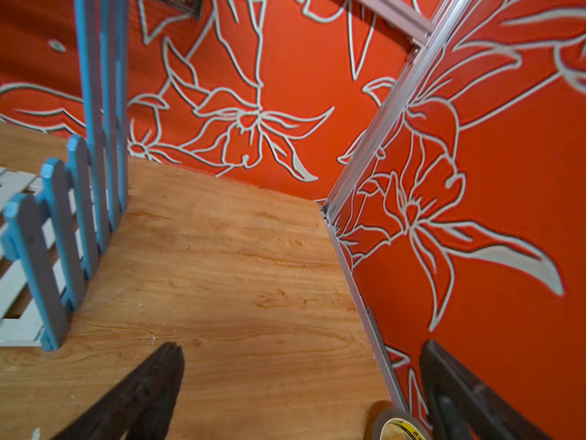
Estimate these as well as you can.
How far from the camera would you say the tape roll seen at (398, 425) is? Roughly is fine. -> around 12 inches
How far is the tape roll seen at (398, 425) from the point at (126, 182)? Roughly is fine. -> around 19 inches
How far back from the lens is the point at (232, 57)? Roughly is fine. -> around 17 inches
The point at (23, 124) and the point at (232, 57): distance? Roughly is fine. -> around 15 inches
